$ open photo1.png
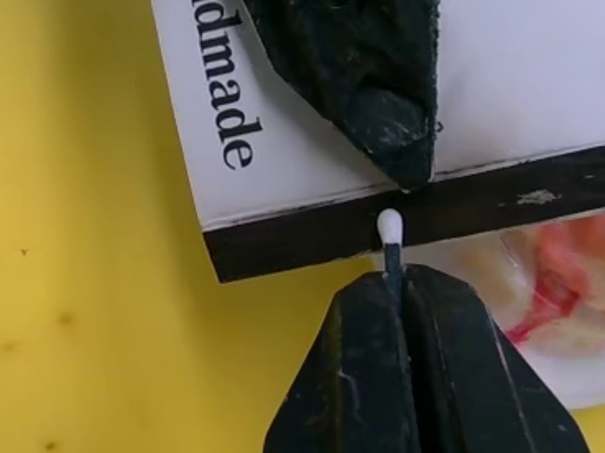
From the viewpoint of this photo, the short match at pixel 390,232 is four inches away.
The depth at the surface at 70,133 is seven inches.
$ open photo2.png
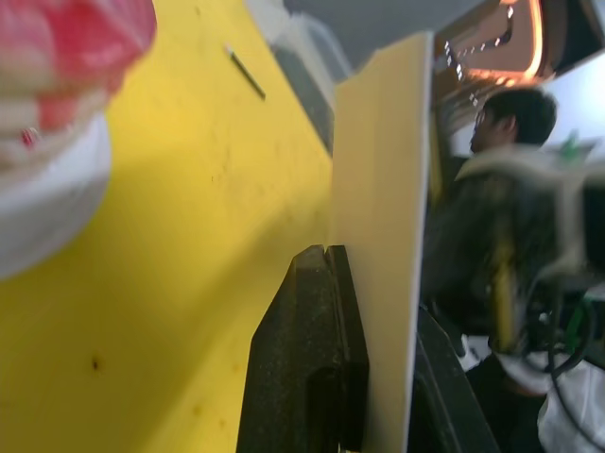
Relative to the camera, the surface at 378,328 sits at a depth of two inches.
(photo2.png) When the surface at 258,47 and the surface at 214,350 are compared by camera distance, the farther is the surface at 258,47.
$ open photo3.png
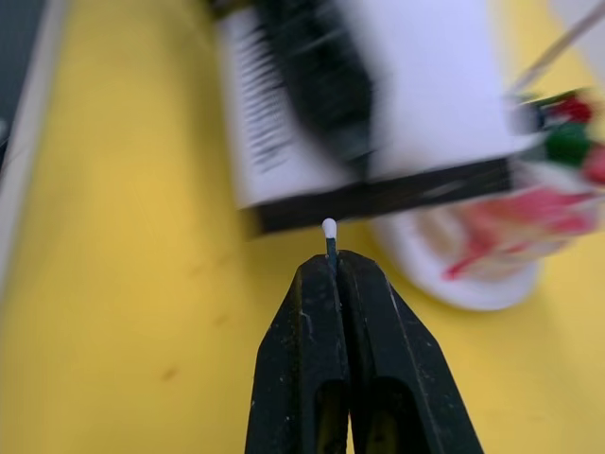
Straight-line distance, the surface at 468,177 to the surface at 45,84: eight inches.
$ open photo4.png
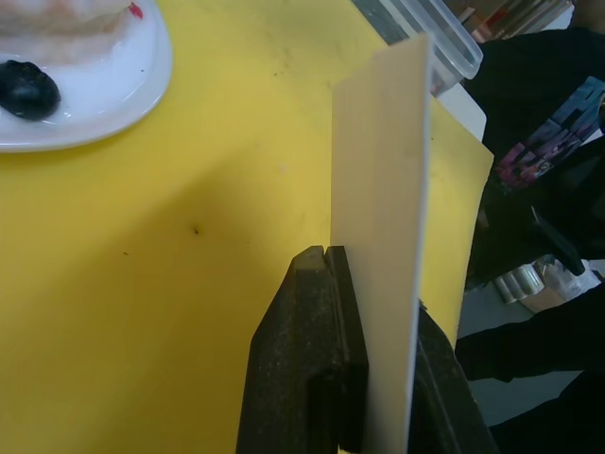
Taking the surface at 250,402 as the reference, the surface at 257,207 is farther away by four inches.
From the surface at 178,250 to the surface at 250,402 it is three inches.
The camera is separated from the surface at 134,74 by five inches.
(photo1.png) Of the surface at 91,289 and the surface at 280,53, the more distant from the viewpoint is the surface at 91,289.
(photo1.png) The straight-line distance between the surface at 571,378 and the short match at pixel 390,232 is four inches.
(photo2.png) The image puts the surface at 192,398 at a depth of five inches.
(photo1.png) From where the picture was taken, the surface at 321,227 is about four inches away.
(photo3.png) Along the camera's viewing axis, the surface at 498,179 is four inches out.
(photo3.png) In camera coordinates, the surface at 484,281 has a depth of eight inches.
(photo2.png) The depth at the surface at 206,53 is ten inches.
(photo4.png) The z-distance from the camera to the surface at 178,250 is five inches.
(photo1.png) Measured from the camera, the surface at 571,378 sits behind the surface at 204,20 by three inches.
